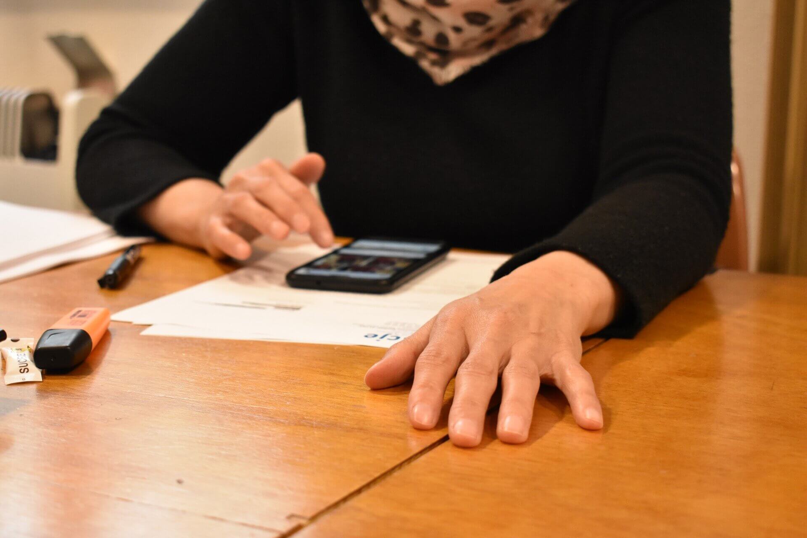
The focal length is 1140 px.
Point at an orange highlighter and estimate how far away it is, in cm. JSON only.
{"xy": [71, 338], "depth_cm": 74.9}
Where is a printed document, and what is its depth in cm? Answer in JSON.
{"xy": [309, 310], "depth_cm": 86.2}
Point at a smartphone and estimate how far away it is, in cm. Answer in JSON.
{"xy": [368, 266], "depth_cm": 95.3}
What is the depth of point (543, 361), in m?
0.71
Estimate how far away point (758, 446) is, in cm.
65.0
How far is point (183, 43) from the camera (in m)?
1.19
